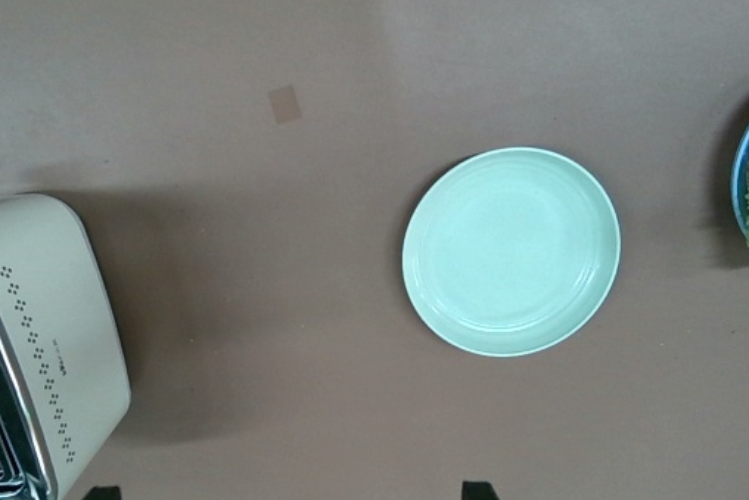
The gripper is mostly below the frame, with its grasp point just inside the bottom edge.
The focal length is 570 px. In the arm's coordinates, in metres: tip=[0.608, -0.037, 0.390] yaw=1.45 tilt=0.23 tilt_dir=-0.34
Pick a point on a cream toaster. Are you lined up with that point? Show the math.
Cream toaster: pixel (33, 348)
Where the gripper would land: (341, 218)
Offset right in the picture ≈ -0.228 m
Offset up in the picture ≈ -0.066 m
Picture right, in the arm's axes = (cos(yaw), sin(yaw)) = (cos(1.45), sin(1.45)) = (0.121, 0.993)
Picture up, in the arm's axes = (-sin(yaw), cos(yaw)) = (-0.993, 0.121)
Move = offset right · picture right + offset up · picture up = -0.228 · (0.121, 0.993) + (-0.066) · (-0.993, 0.121) = (0.038, -0.234) m
Goal = tip + move = (0.608, -0.037) + (0.038, -0.234) = (0.646, -0.271) m
Length of the move = √(0.038² + (-0.234)²) = 0.237 m
Lined up (within 0.02 m)? 0.237 ≥ 0.02, so no
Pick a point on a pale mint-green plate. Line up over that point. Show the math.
Pale mint-green plate: pixel (512, 251)
Where the gripper would land: (341, 218)
Offset right in the picture ≈ 0.161 m
Offset up in the picture ≈ -0.031 m
Picture right, in the arm's axes = (cos(yaw), sin(yaw)) = (cos(1.45), sin(1.45)) = (0.121, 0.993)
Picture up, in the arm's axes = (-sin(yaw), cos(yaw)) = (-0.993, 0.121)
Move = offset right · picture right + offset up · picture up = 0.161 · (0.121, 0.993) + (-0.031) · (-0.993, 0.121) = (0.050, 0.156) m
Goal = tip + move = (0.608, -0.037) + (0.050, 0.156) = (0.658, 0.119) m
Length of the move = √(0.050² + 0.156²) = 0.164 m
Lined up to begin with (within 0.02 m)? 0.164 ≥ 0.02, so no
